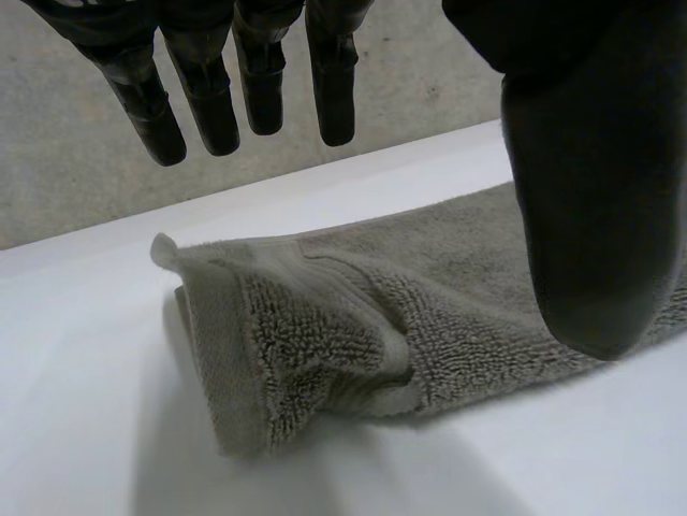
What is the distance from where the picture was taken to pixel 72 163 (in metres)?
0.56

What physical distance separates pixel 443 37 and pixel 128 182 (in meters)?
0.55

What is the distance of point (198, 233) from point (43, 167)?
251 millimetres

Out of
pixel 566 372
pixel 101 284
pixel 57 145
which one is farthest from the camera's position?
pixel 57 145

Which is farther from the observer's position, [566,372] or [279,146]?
[279,146]

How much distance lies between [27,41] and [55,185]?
17.3 cm

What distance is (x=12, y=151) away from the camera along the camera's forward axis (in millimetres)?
534

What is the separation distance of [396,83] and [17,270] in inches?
23.46

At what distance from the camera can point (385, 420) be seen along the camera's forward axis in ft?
0.74

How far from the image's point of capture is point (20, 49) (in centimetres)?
50.6

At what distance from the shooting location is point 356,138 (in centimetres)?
70.4

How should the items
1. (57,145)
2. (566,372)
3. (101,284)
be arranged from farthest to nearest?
(57,145) → (101,284) → (566,372)

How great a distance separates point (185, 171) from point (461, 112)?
488mm

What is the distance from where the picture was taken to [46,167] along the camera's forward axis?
553 millimetres

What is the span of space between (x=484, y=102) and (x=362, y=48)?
26.1 cm

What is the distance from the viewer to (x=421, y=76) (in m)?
0.71

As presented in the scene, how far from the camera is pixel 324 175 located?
2.061ft

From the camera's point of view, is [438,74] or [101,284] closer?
[101,284]

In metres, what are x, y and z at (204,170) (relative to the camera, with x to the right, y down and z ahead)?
(-0.209, -0.136, 0.629)

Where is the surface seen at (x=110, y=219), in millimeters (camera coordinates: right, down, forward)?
(-336, -60, 599)

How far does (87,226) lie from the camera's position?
59.2 centimetres

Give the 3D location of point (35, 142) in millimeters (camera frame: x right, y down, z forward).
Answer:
(-399, -154, 540)

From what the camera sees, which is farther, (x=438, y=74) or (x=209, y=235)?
(x=438, y=74)
